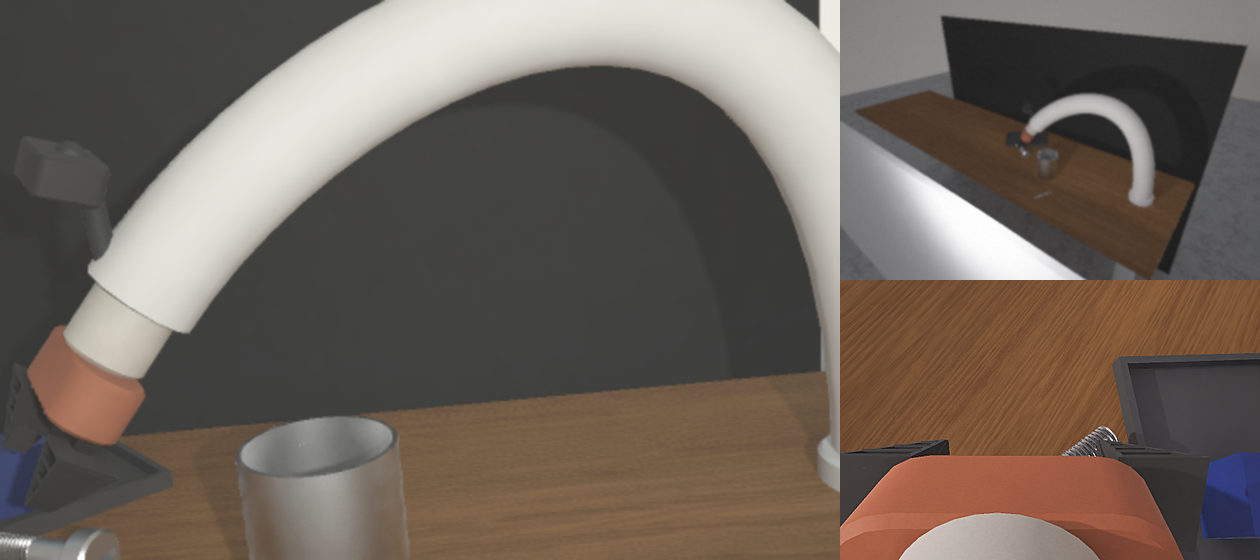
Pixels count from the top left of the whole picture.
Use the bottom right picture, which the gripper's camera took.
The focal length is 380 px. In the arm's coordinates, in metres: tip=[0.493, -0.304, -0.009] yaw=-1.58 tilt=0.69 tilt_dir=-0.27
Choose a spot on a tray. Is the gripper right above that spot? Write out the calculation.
Tray: pixel (1210, 421)
Spot straight below the gripper: (1003, 483)
Error right in the image ≈ 0.159 m
Error up in the image ≈ 0.053 m
Image right, in the arm's axes = (cos(yaw), sin(yaw)) = (cos(-1.58), sin(-1.58)) = (-0.009, -1.000)
Image up, in the arm's axes = (-sin(yaw), cos(yaw)) = (1.000, -0.009)
Move = error right · image right + error up · image up = 0.159 · (-0.009, -1.000) + 0.053 · (1.000, -0.009) = (0.052, -0.159) m
Goal = tip + move = (0.493, -0.304) + (0.052, -0.159) = (0.545, -0.463) m
Distance to move = √(0.052² + (-0.159)²) = 0.167 m
Lined up (within 0.02 m)? 0.167 ≥ 0.02, so no
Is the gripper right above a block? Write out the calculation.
Block: pixel (1251, 497)
Spot straight below the gripper: (1003, 483)
Error right in the image ≈ 0.141 m
Error up in the image ≈ -0.011 m
Image right, in the arm's axes = (cos(yaw), sin(yaw)) = (cos(-1.58), sin(-1.58)) = (-0.009, -1.000)
Image up, in the arm's axes = (-sin(yaw), cos(yaw)) = (1.000, -0.009)
Move = error right · image right + error up · image up = 0.141 · (-0.009, -1.000) + (-0.011) · (1.000, -0.009) = (-0.012, -0.141) m
Goal = tip + move = (0.493, -0.304) + (-0.012, -0.141) = (0.481, -0.445) m
Distance to move = √((-0.012)² + (-0.141)²) = 0.142 m
Lined up (within 0.02 m)? 0.142 ≥ 0.02, so no
